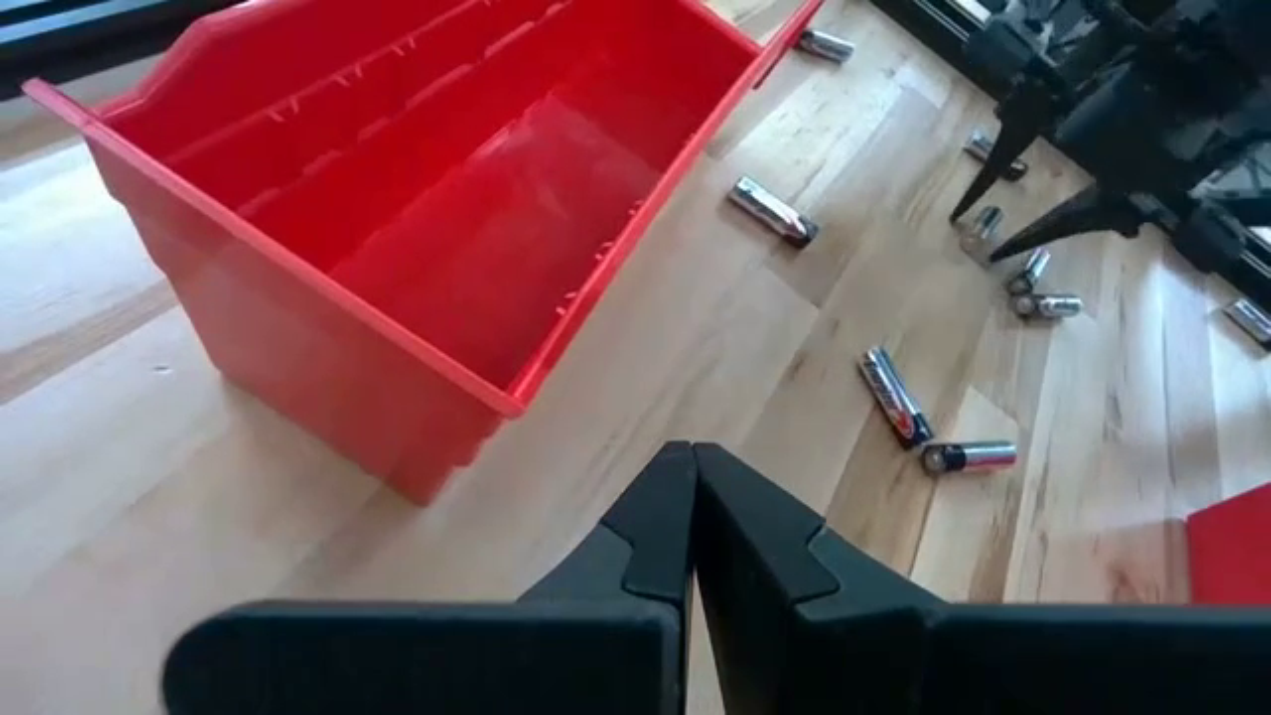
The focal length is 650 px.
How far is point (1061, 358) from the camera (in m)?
0.39
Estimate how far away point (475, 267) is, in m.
0.26
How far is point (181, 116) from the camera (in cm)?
13.9
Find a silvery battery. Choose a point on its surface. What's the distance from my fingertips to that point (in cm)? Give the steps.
Where the fingertips would meet: pixel (699, 476), depth ≈ 11.0 cm
Silvery battery: pixel (751, 197), depth ≈ 33.6 cm
Forward = object depth - fingertip depth = 33.6 - 11.0 = 22.6 cm
Right of the fingertips ≈ 4.8 cm
Down from the fingertips ≈ -10.6 cm
Distance = √(forward² + right² + down²) = √(22.6² + 4.8² + (-10.6)²) = 25.4 cm
